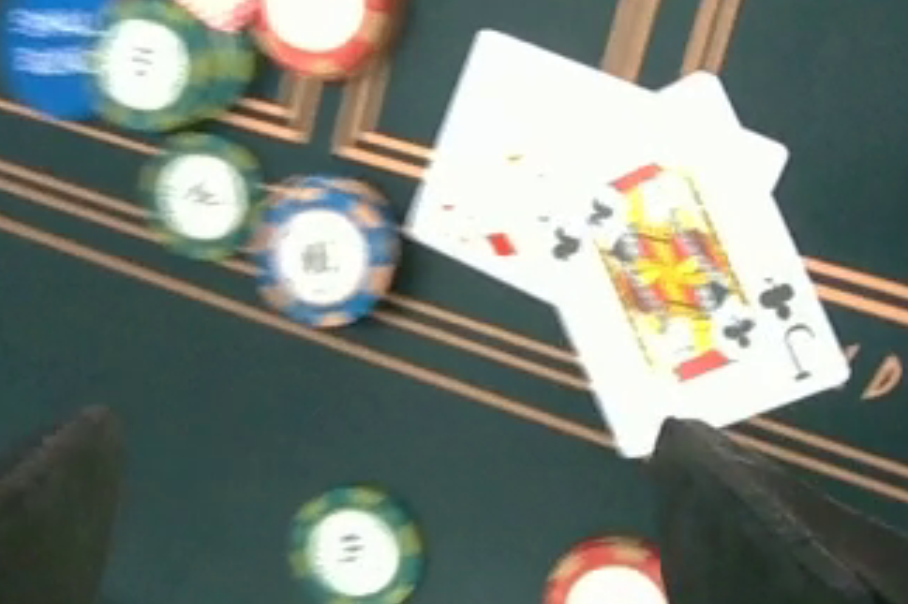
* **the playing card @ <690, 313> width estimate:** 2.6 inches
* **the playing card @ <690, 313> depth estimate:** 11.7 inches
